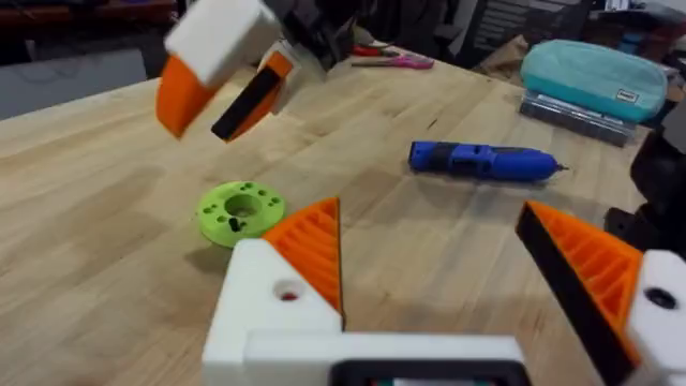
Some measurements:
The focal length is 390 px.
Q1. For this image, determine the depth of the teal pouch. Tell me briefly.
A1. About 70.3 cm.

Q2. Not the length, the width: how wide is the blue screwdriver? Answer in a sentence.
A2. I'd put it at 4.8 cm.

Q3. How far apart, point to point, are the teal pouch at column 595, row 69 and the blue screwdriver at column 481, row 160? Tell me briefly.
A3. Estimated: 37.4 cm.

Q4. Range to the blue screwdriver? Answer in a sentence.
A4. I'd estimate 51.9 cm.

